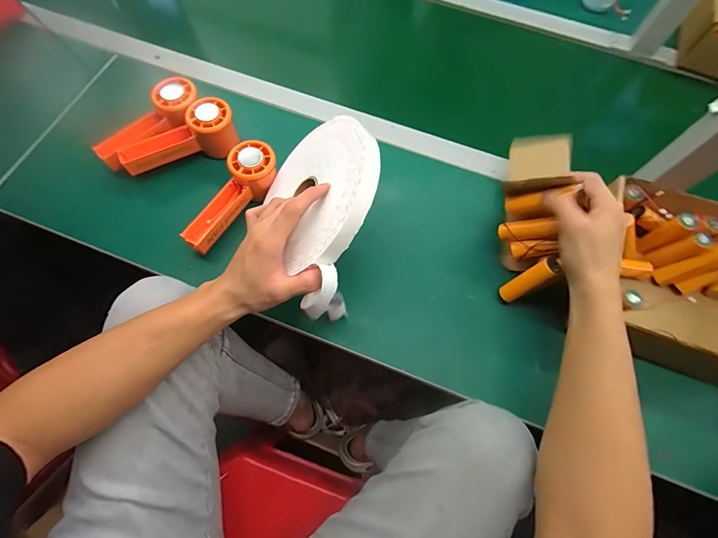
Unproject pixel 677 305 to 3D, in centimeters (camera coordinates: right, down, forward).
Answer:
(37.7, 4.3, 41.8)

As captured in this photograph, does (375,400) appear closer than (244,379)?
No

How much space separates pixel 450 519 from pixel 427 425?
0.300ft

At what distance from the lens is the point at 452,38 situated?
91.6 centimetres

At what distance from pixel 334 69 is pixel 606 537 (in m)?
1.246

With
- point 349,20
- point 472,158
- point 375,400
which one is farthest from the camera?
point 349,20

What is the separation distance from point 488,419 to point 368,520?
0.159 m

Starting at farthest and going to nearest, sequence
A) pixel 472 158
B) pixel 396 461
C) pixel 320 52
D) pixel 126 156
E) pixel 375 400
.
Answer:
pixel 320 52
pixel 375 400
pixel 472 158
pixel 126 156
pixel 396 461

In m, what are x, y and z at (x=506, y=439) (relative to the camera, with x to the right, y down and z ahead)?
(0.140, 0.162, 0.336)

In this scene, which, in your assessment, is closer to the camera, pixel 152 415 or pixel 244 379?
pixel 152 415

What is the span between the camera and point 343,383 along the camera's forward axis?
822mm

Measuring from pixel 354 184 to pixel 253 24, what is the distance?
1.037 meters

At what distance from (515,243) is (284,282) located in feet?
0.882

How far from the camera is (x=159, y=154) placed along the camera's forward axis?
458 millimetres

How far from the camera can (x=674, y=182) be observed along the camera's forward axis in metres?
0.403

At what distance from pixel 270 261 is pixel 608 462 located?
0.321m

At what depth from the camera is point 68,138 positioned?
0.514m

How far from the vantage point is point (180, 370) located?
38.1cm

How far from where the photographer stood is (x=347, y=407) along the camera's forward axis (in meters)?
0.806

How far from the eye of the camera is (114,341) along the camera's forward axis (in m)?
0.323

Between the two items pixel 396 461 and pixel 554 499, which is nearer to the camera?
pixel 554 499

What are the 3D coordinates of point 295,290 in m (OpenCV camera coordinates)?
(-0.058, 0.020, 0.323)

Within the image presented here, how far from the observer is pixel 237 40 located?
3.657 ft
